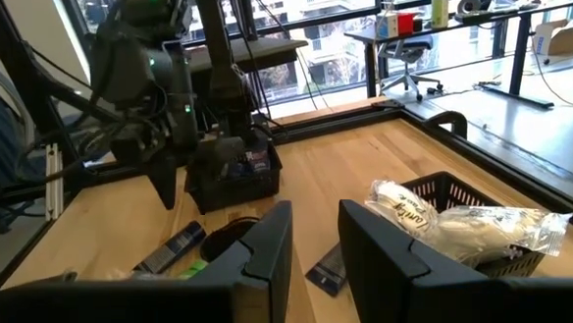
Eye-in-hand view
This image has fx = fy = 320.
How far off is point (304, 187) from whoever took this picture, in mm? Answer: I'd estimate 536 millimetres.
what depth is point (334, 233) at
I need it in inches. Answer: That's 16.7 inches.
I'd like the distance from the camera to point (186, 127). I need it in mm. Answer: The depth is 400 millimetres.
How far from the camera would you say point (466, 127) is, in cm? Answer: 61.2 centimetres.
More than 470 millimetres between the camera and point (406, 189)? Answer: nope
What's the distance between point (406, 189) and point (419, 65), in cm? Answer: Close to 360.5 centimetres.
